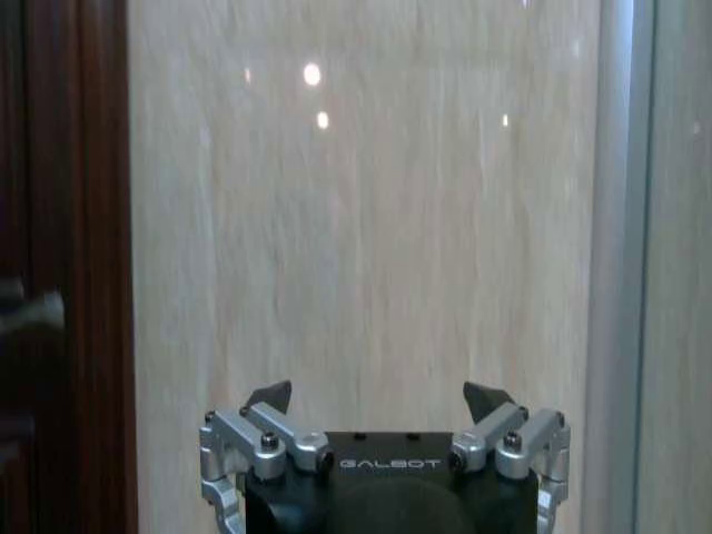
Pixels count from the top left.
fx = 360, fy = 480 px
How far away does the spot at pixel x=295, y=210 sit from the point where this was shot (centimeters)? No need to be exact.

36 cm

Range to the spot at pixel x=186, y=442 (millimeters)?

372 mm

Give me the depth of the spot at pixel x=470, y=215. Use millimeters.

369 mm

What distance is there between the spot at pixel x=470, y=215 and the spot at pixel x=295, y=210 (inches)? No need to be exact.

7 in

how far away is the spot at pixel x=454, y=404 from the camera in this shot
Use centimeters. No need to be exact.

38 cm

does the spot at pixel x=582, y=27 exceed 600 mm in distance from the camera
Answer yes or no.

no

